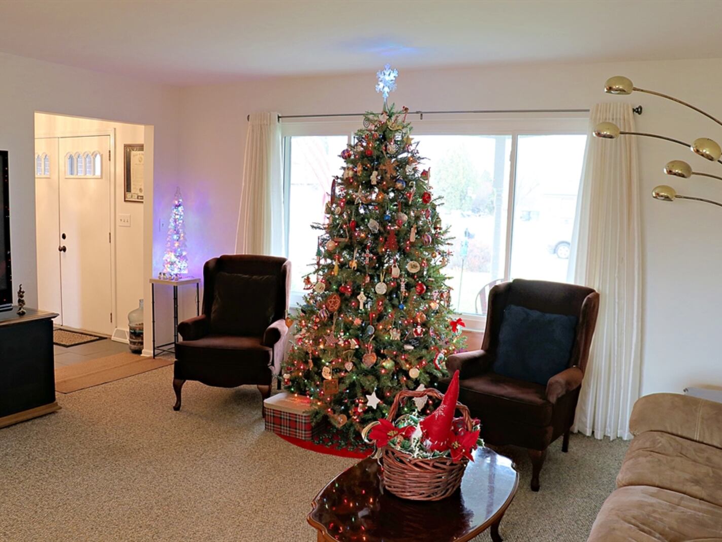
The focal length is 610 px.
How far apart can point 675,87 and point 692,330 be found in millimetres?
1639

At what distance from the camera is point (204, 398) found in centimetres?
484

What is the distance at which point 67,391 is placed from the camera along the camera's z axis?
4.86 meters

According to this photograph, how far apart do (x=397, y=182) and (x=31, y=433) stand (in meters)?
2.92

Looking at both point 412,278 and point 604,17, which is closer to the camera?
point 604,17

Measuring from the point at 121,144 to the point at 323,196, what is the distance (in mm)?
2375

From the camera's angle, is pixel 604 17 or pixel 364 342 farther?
pixel 364 342

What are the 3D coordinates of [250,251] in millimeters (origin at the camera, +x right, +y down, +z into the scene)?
(-1008, -174, 5560)

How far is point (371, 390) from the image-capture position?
13.0 feet

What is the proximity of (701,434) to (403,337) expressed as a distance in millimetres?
1759

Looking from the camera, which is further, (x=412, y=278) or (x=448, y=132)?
(x=448, y=132)

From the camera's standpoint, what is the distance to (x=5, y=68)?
4.50m

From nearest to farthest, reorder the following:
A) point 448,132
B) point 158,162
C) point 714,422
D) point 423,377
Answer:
point 714,422 < point 423,377 < point 448,132 < point 158,162

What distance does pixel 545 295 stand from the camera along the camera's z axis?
166 inches

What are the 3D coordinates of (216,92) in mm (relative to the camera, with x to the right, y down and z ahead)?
(-1383, -1711, 5851)

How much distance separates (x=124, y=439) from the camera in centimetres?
398

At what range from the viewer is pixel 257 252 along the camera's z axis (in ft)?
18.1

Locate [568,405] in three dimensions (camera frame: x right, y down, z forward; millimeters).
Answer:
(1292, 838, 3821)

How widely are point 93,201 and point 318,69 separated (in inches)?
125

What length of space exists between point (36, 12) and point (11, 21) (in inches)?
12.3

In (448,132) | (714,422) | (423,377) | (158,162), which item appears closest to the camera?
(714,422)

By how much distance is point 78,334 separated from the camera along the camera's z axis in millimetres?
6746

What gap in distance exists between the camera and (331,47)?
408 cm
